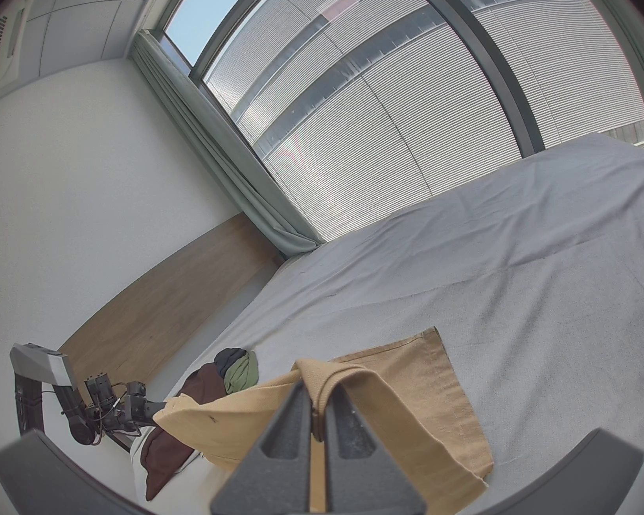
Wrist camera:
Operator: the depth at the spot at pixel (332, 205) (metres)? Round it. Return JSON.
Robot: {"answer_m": 1.24}
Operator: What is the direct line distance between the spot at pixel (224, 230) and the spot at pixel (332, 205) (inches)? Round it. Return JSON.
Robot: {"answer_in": 28}
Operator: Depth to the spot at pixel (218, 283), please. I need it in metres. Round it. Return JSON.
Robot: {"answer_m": 1.08}
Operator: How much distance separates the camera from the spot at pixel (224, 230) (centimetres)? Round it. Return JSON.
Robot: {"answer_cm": 122}
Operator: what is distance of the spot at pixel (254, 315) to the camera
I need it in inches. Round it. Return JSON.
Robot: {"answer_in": 34}
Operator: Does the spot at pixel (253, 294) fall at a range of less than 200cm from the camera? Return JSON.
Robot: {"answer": true}
